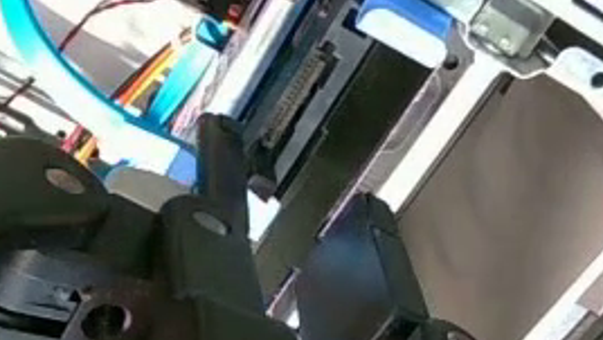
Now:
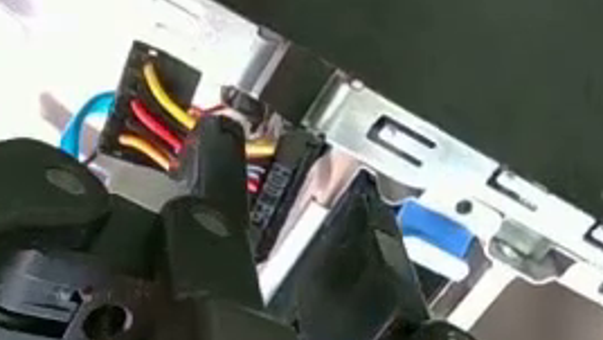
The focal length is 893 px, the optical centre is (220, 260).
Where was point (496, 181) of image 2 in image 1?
out of view
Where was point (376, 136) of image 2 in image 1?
out of view
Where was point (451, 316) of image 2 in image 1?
[429, 125]
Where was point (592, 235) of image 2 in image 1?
out of view
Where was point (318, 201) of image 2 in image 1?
out of view
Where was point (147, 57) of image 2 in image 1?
out of view
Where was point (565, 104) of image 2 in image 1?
out of view
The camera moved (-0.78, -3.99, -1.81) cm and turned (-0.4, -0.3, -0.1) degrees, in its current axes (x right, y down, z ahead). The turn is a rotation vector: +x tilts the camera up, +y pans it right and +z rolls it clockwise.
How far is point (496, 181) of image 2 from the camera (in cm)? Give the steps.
Match in image 1: out of view, so can't triangulate
Depth ≈ 16.0 cm
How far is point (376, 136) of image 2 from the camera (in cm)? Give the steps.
Match in image 1: out of view, so can't triangulate
Depth ≈ 15.7 cm
